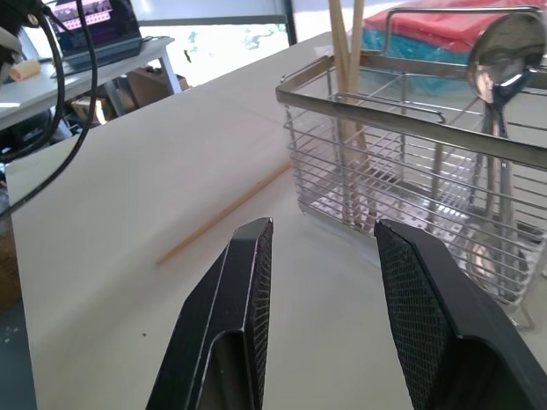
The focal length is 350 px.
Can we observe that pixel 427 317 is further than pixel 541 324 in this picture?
No

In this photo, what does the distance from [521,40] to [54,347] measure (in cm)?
40.2

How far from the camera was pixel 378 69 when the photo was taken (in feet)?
0.886

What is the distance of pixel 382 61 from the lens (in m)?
0.264

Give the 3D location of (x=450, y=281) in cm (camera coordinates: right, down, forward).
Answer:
(3.3, 1.4, 6.5)

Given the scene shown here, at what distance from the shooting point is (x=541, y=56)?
7.58 inches

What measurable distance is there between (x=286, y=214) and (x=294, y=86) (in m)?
0.136

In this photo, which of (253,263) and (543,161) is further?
(543,161)

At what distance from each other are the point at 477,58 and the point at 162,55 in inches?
52.15

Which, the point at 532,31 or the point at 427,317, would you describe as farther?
the point at 532,31

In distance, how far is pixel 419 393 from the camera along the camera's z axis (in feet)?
0.224

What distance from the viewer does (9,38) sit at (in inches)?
10.11

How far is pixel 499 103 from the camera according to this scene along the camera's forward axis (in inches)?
8.25

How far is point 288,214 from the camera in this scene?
1.202 ft

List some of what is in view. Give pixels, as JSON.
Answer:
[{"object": "basket", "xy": [407, 161]}]

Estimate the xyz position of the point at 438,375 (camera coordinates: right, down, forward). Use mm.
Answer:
(29, 30, 61)

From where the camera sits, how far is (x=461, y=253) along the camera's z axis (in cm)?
26.3

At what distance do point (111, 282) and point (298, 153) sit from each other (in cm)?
22.1
